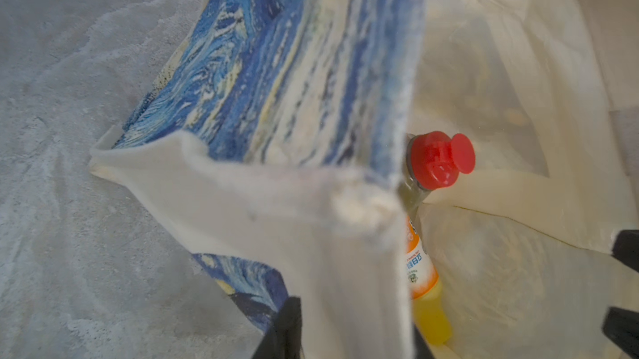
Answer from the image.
Looking down the gripper's axis, the fingertips are behind the orange dish soap bottle at pixel <440, 157> by 7.2 centimeters.
Measured against the claw, the orange dish soap bottle at pixel <440, 157> lies right.
